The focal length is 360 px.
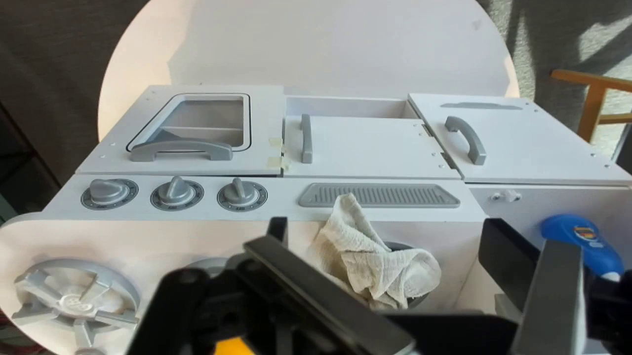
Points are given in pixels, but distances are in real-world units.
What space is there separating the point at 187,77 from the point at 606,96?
1.639 metres

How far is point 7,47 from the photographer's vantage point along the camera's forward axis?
1.354m

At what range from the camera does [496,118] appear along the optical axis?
644mm

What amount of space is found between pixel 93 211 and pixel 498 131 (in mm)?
589

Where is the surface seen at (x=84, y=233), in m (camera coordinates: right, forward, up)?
(-0.245, 0.380, -0.057)

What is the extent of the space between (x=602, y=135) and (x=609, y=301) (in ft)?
6.238

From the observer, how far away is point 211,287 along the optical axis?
10.2 cm

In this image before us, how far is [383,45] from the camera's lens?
69.4cm

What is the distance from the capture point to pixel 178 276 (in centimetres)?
10.1

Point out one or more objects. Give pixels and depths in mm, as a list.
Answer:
- pale cloth [380, 266]: 393 mm

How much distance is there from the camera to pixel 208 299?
9.8 cm

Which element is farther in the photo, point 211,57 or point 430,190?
point 211,57

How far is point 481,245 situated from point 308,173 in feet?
1.038

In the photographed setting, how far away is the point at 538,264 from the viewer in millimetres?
115

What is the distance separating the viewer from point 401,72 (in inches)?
28.43

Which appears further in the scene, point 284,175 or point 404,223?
point 284,175

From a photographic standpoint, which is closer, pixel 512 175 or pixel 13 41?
pixel 512 175

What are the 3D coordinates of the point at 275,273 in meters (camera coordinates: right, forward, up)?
(-0.012, 0.105, -0.027)
